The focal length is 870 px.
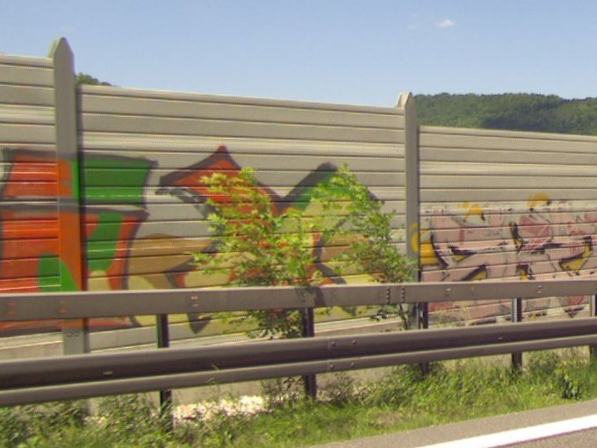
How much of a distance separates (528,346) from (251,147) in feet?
11.8

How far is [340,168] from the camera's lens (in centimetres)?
1017

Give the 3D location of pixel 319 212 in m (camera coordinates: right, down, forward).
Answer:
(0.22, -0.11, 8.83)

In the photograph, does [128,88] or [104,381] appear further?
[128,88]

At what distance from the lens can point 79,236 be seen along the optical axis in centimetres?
873

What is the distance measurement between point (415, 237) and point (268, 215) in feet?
6.96

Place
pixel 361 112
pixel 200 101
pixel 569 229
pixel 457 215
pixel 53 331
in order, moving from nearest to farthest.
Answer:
pixel 53 331, pixel 200 101, pixel 361 112, pixel 457 215, pixel 569 229

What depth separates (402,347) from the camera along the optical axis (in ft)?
26.6

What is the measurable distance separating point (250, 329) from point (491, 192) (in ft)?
14.6

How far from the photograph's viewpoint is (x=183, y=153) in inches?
362

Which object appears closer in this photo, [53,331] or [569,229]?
[53,331]

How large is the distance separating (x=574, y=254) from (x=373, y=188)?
368 centimetres

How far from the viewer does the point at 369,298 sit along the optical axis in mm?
8101

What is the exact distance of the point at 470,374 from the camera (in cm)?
894

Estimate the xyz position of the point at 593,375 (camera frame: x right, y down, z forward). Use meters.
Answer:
(3.24, 1.62, 9.22)

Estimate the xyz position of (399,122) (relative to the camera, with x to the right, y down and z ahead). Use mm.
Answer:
(1221, -1179, 10555)

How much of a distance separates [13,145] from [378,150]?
3.99m

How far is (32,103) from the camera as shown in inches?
335

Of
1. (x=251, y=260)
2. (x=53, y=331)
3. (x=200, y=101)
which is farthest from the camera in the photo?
(x=200, y=101)

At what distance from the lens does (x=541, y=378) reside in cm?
904

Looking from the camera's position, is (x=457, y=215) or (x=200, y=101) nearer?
(x=200, y=101)

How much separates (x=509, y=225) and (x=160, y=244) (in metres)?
4.81

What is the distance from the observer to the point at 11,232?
8448mm
